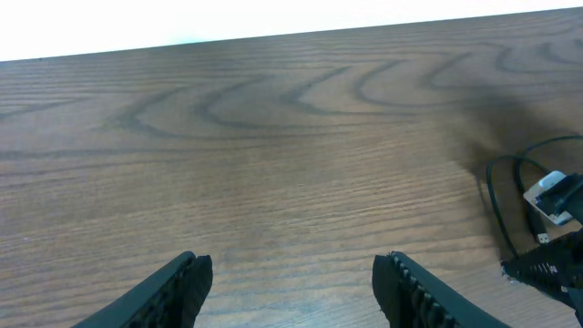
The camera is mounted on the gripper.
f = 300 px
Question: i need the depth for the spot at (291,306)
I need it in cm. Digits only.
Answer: 30.9

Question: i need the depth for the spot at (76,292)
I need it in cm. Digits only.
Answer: 28.8

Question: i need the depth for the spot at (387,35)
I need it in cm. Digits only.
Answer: 43.9

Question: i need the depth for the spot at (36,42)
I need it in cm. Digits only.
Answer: 33.8

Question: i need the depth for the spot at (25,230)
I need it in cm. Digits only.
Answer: 29.9

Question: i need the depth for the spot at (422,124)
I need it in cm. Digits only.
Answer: 39.9

